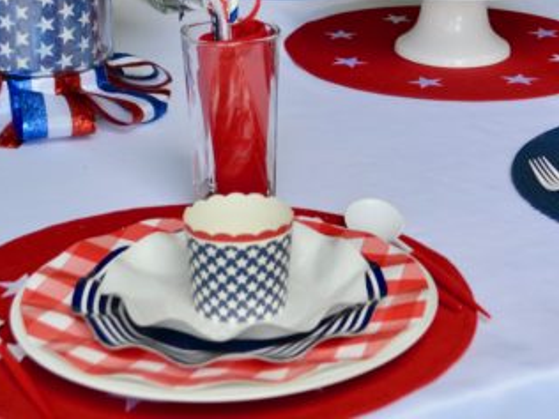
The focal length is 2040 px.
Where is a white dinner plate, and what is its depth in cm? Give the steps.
Pixel: (204, 377)
Endpoints: (20, 345), (420, 338)
Size in the image = sqrt((420 - 20)^2 + (345 - 338)^2) = 400 px
Actual size: about 28.3 cm
Distance = focal length * actual size / size in the image = 2040 * 28.3 / 400 = 144.3 cm
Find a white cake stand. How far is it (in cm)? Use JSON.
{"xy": [450, 7], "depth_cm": 221.7}
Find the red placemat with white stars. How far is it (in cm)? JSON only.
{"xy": [404, 78], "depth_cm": 215.9}
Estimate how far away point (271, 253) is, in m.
1.50
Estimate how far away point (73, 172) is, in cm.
185.9
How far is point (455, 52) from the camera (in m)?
2.21
